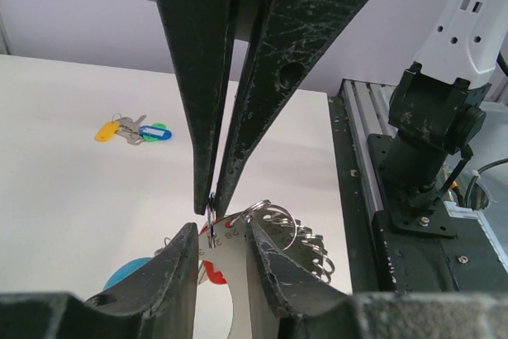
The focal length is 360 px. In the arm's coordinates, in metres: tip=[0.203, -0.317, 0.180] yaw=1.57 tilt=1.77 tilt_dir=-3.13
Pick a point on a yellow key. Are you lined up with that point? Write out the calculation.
Yellow key: pixel (111, 128)
Where the gripper would land if lowered straight down: (221, 231)
Gap right in the image ≈ -0.158 m
Gap up in the image ≈ 0.358 m
Image right, in the arm's axes = (cos(yaw), sin(yaw)) = (cos(1.57), sin(1.57)) = (0.001, 1.000)
Image up, in the arm's axes = (-sin(yaw), cos(yaw)) = (-1.000, 0.001)
Move = gap right · image right + gap up · image up = -0.158 · (0.001, 1.000) + 0.358 · (-1.000, 0.001) = (-0.358, -0.158) m
Target = tip + move = (0.203, -0.317) + (-0.358, -0.158) = (-0.155, -0.475) m
Distance to move = √((-0.358)² + (-0.158)²) = 0.391 m
Lined up (within 0.02 m)? 0.391 ≥ 0.02, so no
